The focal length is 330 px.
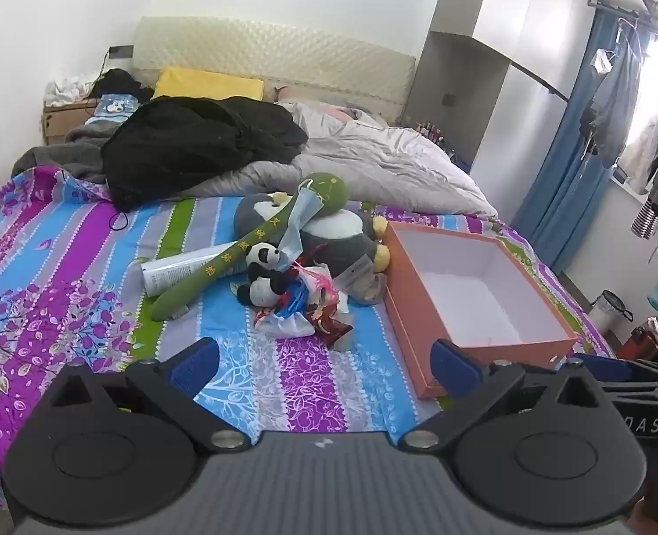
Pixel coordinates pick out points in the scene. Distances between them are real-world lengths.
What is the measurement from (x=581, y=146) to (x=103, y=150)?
2.790 meters

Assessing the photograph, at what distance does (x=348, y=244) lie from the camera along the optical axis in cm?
60.1

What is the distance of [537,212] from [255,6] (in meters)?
2.548

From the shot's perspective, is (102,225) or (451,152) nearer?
(102,225)

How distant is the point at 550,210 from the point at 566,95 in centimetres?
93.5

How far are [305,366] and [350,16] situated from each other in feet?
6.937

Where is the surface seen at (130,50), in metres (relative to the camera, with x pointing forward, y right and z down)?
(1.428, -1.232, -1.350)

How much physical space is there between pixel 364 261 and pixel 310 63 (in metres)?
1.716

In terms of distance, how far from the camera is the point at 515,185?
2217 mm

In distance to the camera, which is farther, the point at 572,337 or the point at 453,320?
the point at 453,320

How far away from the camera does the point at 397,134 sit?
1.428 metres

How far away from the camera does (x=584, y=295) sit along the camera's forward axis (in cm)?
197.0

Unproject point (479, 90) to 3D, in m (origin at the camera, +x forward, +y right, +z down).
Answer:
(1.844, 1.034, -1.206)

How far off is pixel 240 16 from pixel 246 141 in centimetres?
142.5

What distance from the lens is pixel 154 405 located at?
0.226 ft

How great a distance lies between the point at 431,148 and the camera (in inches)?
59.23

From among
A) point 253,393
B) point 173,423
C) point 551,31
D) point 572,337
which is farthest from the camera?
point 551,31

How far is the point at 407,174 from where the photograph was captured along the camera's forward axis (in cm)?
110.7

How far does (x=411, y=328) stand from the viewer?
51.6 centimetres

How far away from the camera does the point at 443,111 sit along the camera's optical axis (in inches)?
84.82

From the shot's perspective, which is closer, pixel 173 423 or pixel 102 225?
pixel 173 423

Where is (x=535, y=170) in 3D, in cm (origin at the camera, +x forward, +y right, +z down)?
(216.4, 164.9, -76.7)

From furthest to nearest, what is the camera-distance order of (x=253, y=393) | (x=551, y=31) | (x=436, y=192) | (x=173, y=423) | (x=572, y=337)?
(x=551, y=31), (x=436, y=192), (x=572, y=337), (x=253, y=393), (x=173, y=423)
